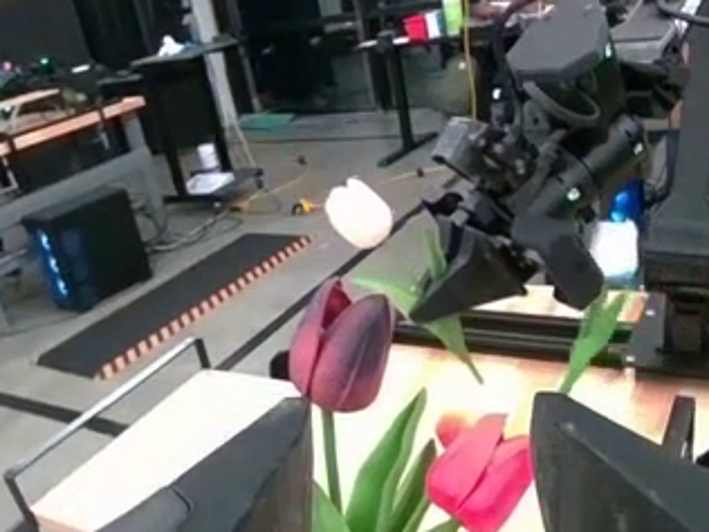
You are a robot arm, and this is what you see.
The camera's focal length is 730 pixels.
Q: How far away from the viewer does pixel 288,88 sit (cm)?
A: 567.0
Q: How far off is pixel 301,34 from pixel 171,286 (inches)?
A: 104.0
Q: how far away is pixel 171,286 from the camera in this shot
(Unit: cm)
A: 358.9
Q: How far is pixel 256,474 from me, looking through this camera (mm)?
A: 76
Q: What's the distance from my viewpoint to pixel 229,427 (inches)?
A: 21.8
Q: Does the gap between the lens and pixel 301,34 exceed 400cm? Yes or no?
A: Yes
